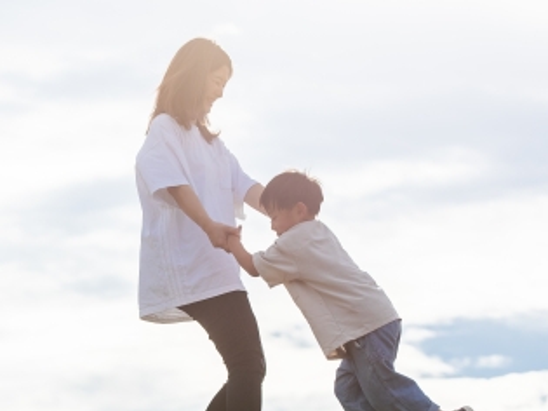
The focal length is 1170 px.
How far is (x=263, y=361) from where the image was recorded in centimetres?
1016

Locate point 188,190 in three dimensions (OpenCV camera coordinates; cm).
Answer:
(-73, -13, 1004)

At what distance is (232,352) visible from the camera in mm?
10069

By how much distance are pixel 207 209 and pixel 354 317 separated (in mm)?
1635

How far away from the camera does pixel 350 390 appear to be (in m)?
10.7

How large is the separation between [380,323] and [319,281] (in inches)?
25.5

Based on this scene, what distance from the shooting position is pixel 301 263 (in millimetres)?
10220

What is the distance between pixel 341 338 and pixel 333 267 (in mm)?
641

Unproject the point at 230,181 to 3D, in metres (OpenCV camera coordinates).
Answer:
(-0.41, -0.22, 11.06)

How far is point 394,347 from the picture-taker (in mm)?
10502

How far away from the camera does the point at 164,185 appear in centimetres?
1005

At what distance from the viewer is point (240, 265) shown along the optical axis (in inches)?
401

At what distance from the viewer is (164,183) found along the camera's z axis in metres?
10.1

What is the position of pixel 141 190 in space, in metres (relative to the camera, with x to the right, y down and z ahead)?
(-1.20, -0.13, 10.56)

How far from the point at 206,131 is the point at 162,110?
0.48m

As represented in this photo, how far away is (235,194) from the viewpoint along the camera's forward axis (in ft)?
36.8

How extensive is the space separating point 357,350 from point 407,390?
56 centimetres

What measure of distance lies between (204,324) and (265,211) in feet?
4.07
